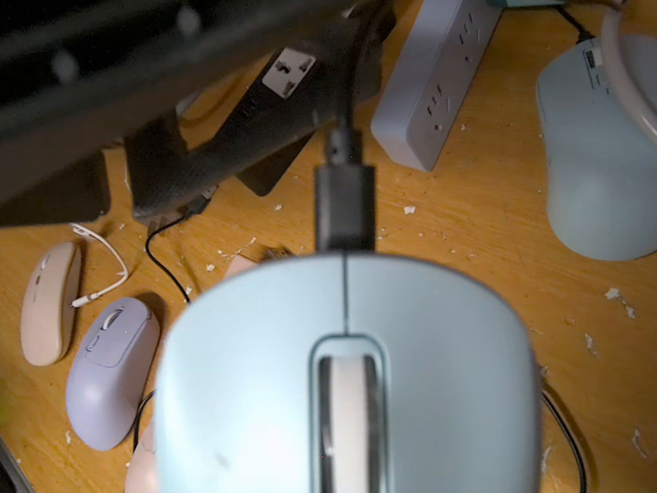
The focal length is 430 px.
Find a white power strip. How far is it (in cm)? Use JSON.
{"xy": [456, 21], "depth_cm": 24.3}
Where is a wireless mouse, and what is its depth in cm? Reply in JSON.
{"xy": [619, 192], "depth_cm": 19.2}
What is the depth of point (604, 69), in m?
0.194
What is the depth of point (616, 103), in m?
0.189
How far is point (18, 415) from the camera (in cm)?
40.1
